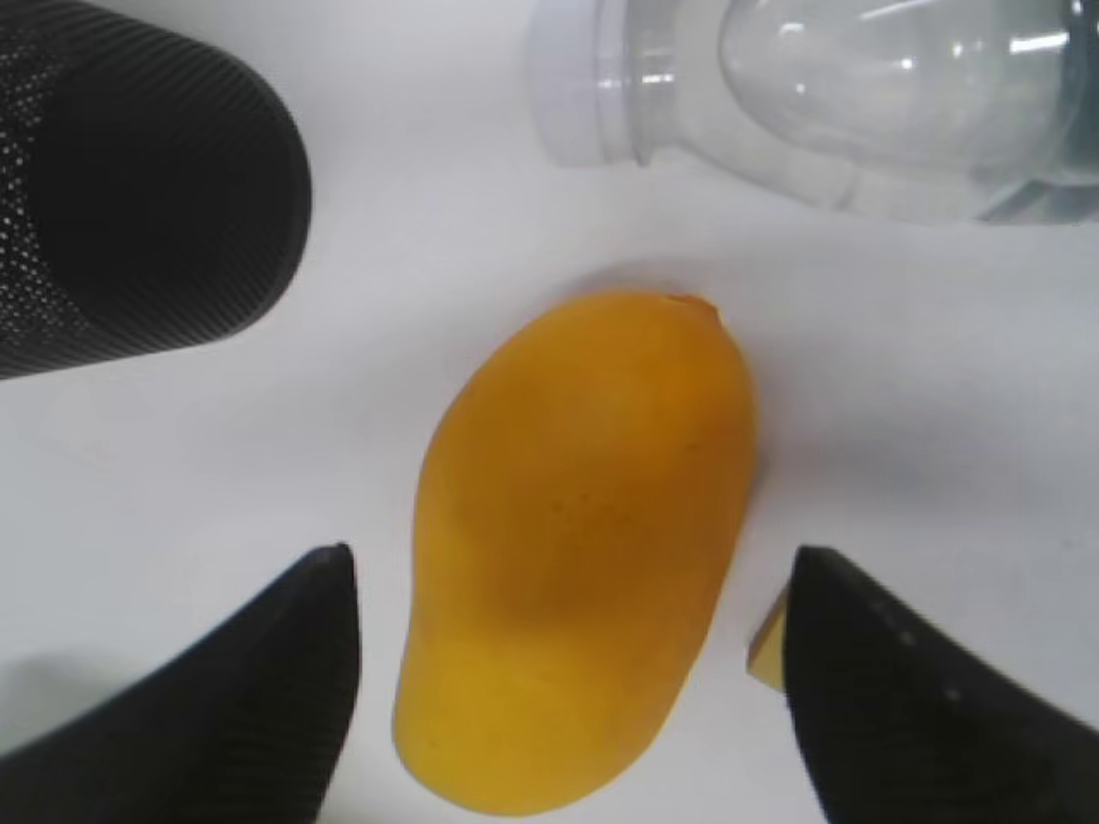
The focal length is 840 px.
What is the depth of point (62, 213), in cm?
14.7
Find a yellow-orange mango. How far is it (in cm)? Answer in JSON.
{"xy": [589, 467], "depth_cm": 14.9}
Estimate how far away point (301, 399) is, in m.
0.218
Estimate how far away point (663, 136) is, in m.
0.158
